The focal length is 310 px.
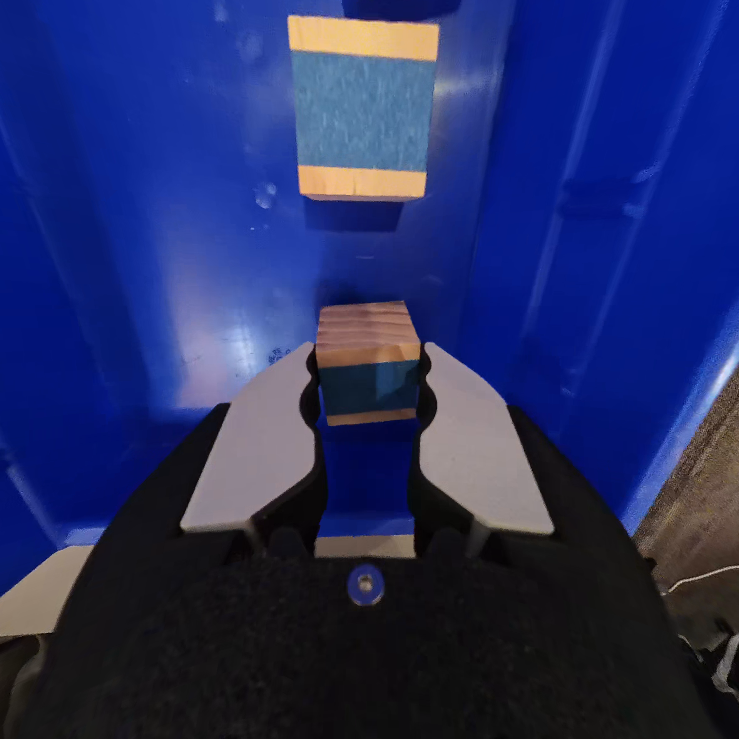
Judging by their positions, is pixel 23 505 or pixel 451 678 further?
pixel 23 505

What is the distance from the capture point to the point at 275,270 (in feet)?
0.468

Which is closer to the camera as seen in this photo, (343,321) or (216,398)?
(343,321)

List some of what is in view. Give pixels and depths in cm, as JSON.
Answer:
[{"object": "blue bin", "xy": [139, 199], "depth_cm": 12.8}, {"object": "wooden cube", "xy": [368, 360], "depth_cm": 11.8}]

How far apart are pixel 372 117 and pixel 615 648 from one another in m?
0.125

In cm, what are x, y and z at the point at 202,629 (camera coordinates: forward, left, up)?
(4.4, 2.4, -3.7)

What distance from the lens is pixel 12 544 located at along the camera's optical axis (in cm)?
12.1

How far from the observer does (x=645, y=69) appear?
67mm

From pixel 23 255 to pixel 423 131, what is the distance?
155 mm

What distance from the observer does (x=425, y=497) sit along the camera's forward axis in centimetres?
7.1

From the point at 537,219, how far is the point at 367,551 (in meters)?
0.241

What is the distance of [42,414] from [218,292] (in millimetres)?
87

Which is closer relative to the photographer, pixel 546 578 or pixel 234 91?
pixel 546 578

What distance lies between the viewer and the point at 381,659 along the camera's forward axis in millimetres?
42

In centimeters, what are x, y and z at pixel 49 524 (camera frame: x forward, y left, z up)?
(13.4, 13.8, -6.7)

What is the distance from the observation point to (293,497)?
6.7 centimetres

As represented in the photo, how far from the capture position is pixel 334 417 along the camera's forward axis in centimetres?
13.2

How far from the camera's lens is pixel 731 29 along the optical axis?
0.054m
